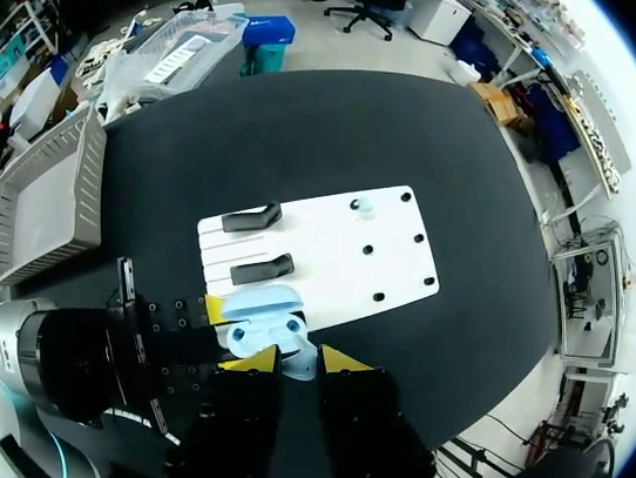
> 20 cm: is the spot at pixel (106, 130) farther than that from the camera? Write 1 for yes and 0 for no.
1
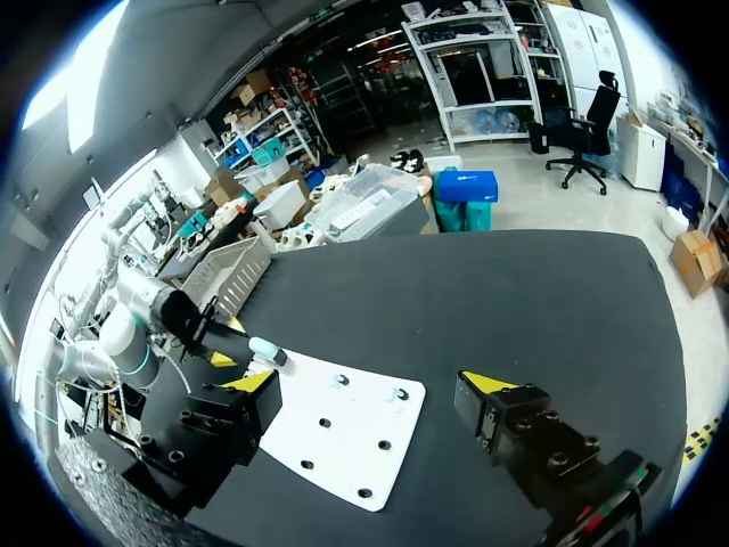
> 920 cm: is the spot at pixel (360, 146) farther than that from the camera? Write 1 for yes and 0 for no.
0
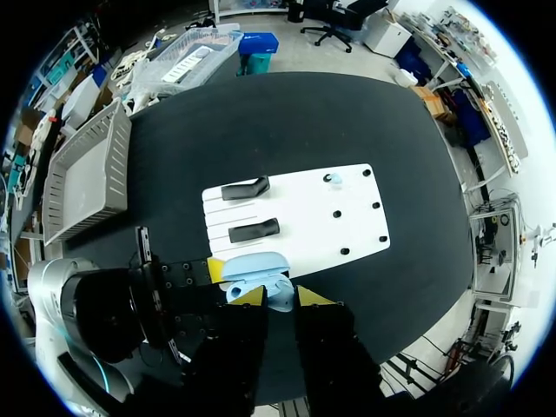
> 10 cm: is the spot at pixel (176, 239) farther than that from the camera? Write 1 for yes and 0 for no.
1
